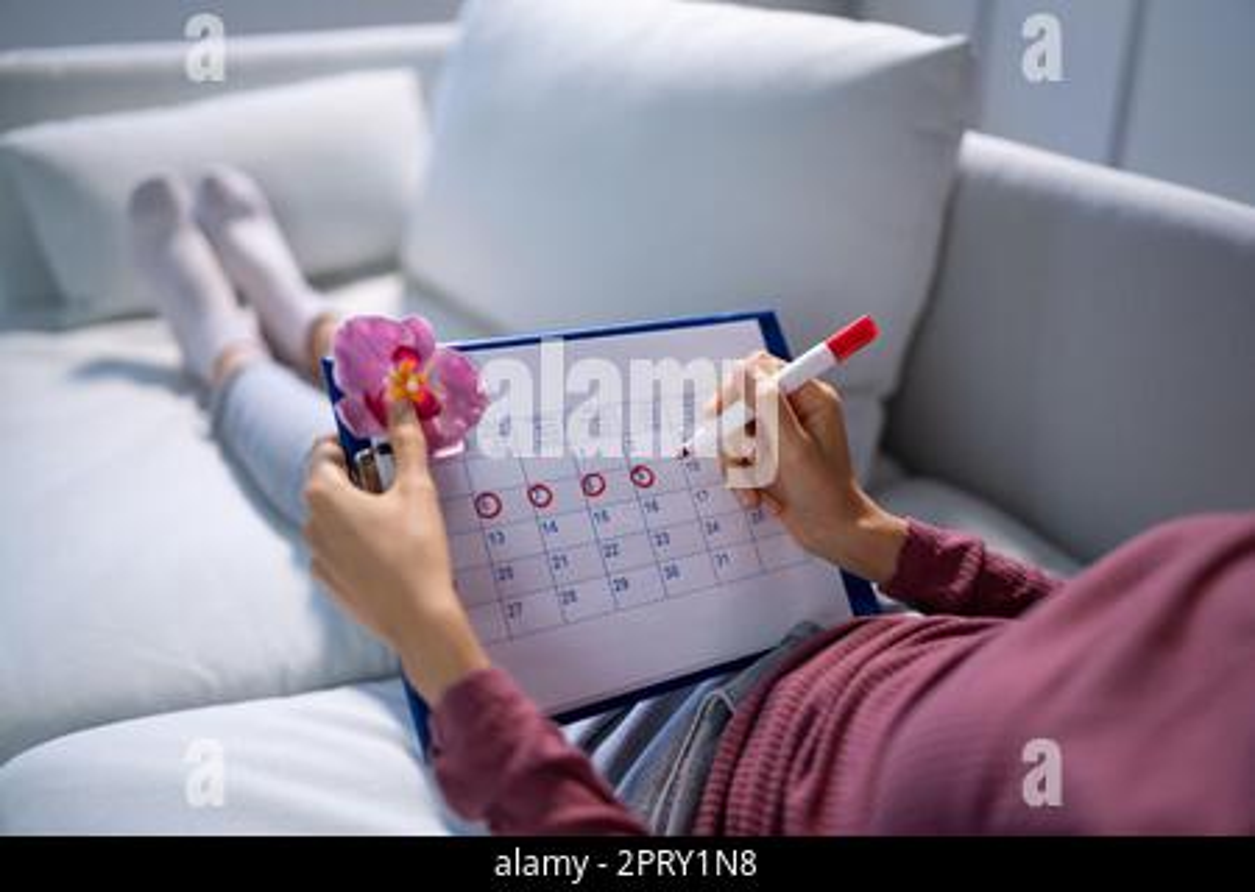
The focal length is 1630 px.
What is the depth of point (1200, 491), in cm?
107.1
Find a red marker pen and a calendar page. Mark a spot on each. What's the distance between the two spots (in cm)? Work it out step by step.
Red marker pen: at (790, 380), depth ≈ 91.6 cm
Calendar page: at (617, 533), depth ≈ 92.3 cm
Gap in the image plane ≈ 13.0 cm
Depth gap = 92.3 - 91.6 = 0.7 cm
Distance = sqrt(gap in the image plane^2 + depth gap^2) = sqrt(13.0^2 + 0.7^2) = 13.0 cm
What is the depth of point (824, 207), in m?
1.167
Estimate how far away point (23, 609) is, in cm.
105.1
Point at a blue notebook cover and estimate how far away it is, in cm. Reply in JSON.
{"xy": [687, 321], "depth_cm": 99.1}
